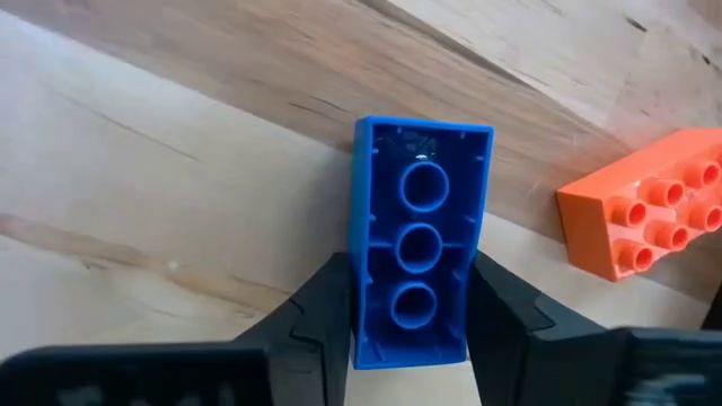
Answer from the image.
1. What's the depth of the blue brick at <416, 254> in this frame in centimeters? Write numbers in words.
nine centimetres
2. What's the depth of the spot at <155, 182> in this frame in centimeters? Write numbers in words.
nine centimetres
3. What's the depth of the red brick at <653, 203> in this frame in centimeters? Write numbers in words.
twelve centimetres
4. What's the depth of the spot at <317, 24> in this frame in centimeters? Write numbers in words.
ten centimetres
5. What's the depth of the spot at <492, 201> in this frame in centimeters? Write numbers in words.
thirteen centimetres
6. What's the depth of the spot at <689, 303> in this frame in centimeters? Write numbers in words.
seventeen centimetres
7. distance camera the spot at <263, 309>
I need it in centimeters. Write numbers in words.
eleven centimetres
8. how far away is the spot at <475, 229> from the camera in this shot
I need it in centimeters. Write numbers in words.
nine centimetres
